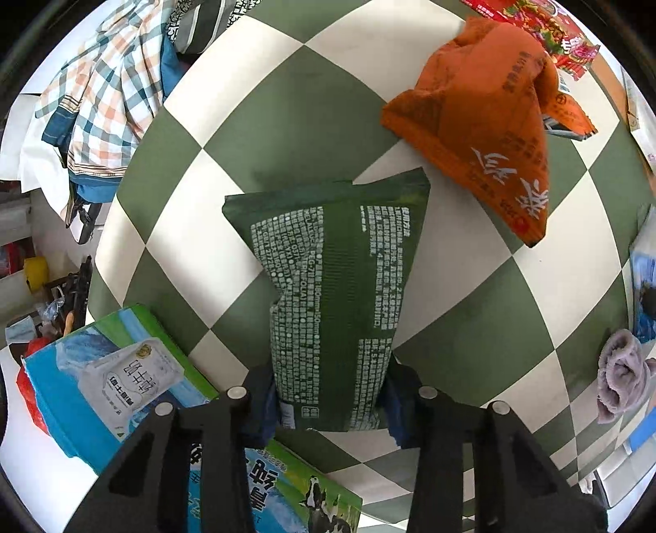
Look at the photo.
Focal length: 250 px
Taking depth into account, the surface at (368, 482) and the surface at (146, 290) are 23.6 centimeters apart.
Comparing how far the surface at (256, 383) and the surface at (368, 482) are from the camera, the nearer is the surface at (256, 383).
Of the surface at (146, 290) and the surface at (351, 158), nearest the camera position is the surface at (351, 158).
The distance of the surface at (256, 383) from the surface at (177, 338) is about 11.0 centimeters.
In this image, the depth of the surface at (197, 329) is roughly 14.6 centimeters.
